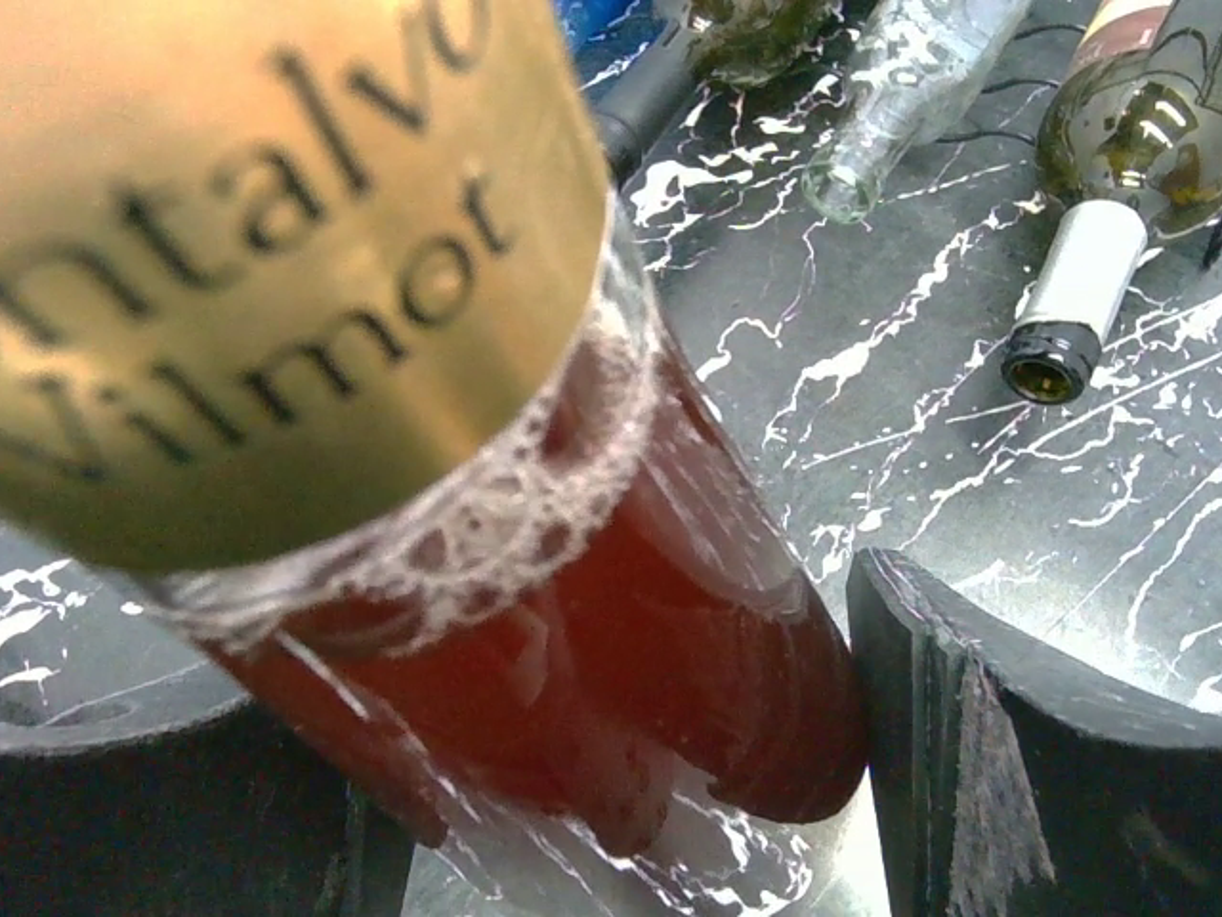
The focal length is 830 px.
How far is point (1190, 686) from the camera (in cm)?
27.2
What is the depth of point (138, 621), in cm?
31.4
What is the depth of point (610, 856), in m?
0.088
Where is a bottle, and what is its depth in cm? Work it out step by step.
Position in the image: (1175, 71)
Opposite edges: (1037, 150), (1212, 216)
Apparent span = √((1212 − 1037)² + (216 − 150)²) = 187 px
Actual span ≈ 6.5 cm
Distance from the camera = focal length × actual span / apparent span = 830 × 6.5 / 187 = 28.9 cm
